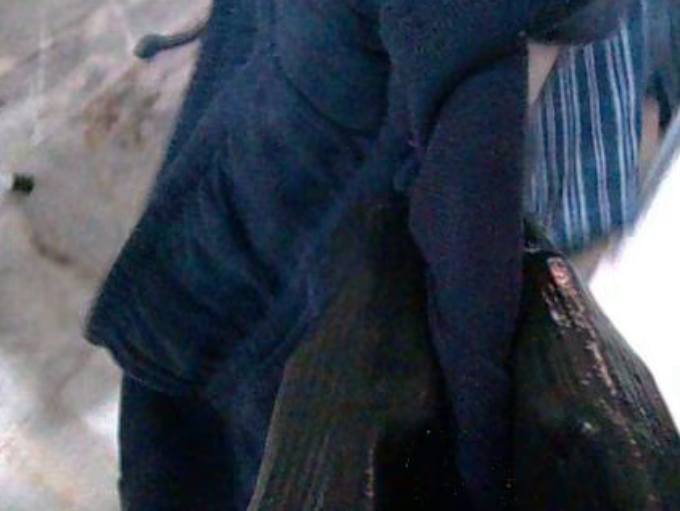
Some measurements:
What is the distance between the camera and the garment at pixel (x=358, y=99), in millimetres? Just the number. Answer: 98
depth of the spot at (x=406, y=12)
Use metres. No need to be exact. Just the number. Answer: 0.07
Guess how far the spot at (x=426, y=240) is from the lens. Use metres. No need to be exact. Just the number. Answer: 0.07
